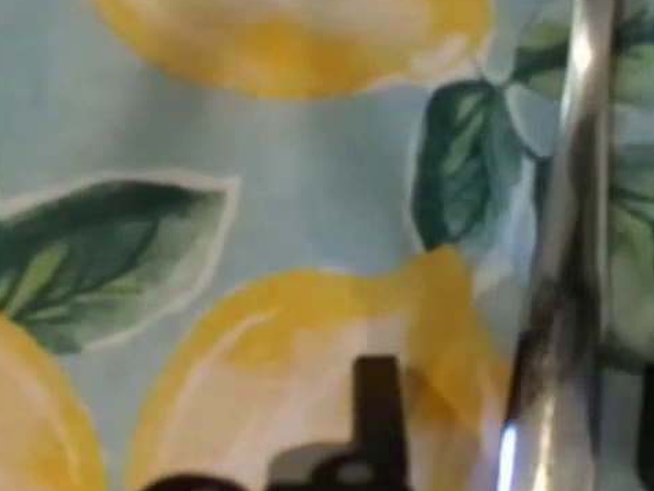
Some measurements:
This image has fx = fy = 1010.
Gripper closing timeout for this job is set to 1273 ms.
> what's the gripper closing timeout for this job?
The gripper closing timeout is 1273 ms.
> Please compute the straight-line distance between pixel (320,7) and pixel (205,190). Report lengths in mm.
36 mm
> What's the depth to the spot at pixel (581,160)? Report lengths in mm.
160 mm
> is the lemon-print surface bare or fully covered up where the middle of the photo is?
bare
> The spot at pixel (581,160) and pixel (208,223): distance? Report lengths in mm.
62 mm
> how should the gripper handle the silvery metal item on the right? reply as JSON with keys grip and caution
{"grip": "pinch across its narrow width", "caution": "smooth metal may slip, so close firmly and lift slowly"}
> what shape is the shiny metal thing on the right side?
long and narrow
